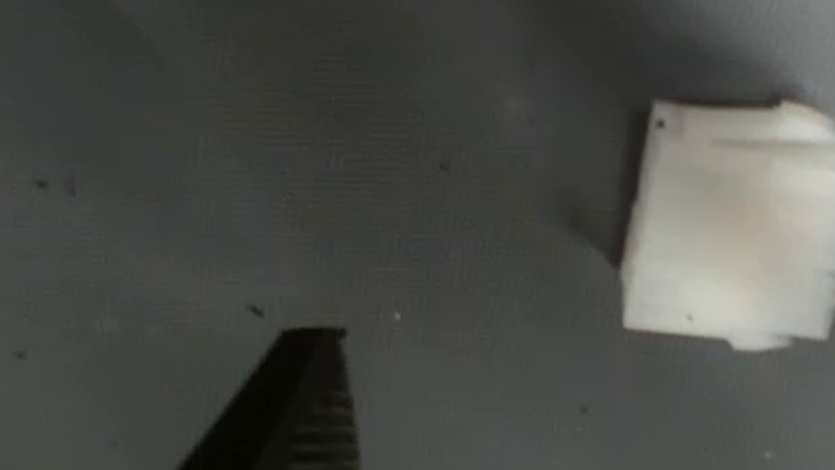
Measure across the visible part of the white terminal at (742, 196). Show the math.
Physical size ≈ 2.8 cm
Edges: (710, 338), (762, 108)
Size in the image = √((762 − 710)² + (338 − 108)²) = 236 px
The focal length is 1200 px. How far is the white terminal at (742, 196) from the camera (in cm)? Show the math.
Depth = focal length × physical size ÷ size in the image = 1200 × 2.8 ÷ 236 = 14.2 cm
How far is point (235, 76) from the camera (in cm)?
14.0
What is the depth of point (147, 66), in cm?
13.9
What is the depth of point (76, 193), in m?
0.146
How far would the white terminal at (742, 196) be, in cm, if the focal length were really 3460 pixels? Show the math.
Depth = focal length × physical size ÷ size in the image = 3460 × 2.8 ÷ 236 = 41.1 cm
